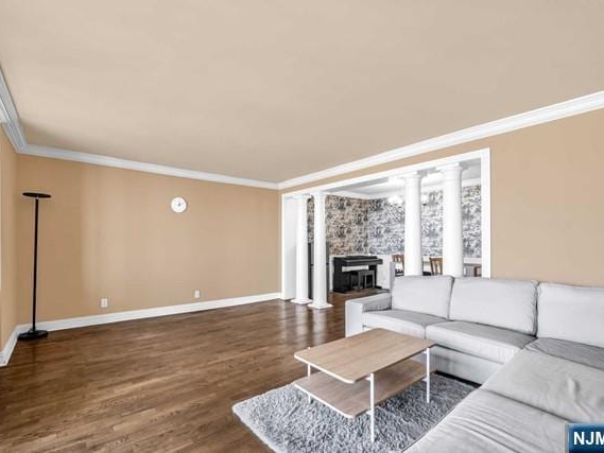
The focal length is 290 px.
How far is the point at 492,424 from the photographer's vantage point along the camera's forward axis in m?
1.30

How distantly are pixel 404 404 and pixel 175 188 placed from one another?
14.7 feet

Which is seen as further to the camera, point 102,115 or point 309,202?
point 309,202

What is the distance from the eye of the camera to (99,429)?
1900mm

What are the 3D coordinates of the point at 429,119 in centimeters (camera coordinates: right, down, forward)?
(129, -109, 302)

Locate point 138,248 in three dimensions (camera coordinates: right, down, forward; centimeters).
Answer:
(-259, 35, 455)

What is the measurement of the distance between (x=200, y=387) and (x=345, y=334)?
1.84 m

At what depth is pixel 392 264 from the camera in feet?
21.1

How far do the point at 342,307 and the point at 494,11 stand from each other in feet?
15.6

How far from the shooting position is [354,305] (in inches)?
130

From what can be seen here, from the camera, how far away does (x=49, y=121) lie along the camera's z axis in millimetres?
2955

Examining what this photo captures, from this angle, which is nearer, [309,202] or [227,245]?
[227,245]

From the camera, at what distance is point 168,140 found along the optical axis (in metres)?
3.58

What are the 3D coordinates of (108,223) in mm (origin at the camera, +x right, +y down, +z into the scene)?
(-2911, -48, 4310)

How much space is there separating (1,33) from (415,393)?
3.70 m

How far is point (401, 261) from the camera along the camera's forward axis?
6753mm

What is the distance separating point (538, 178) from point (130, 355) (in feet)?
15.0

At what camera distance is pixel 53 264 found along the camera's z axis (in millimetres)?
3859

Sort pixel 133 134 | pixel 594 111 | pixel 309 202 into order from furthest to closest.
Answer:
1. pixel 309 202
2. pixel 133 134
3. pixel 594 111

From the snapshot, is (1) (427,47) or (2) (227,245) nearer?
(1) (427,47)

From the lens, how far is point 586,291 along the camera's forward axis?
2371mm

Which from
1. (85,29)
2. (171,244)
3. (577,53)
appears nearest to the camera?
(85,29)

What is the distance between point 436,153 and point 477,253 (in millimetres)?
3634
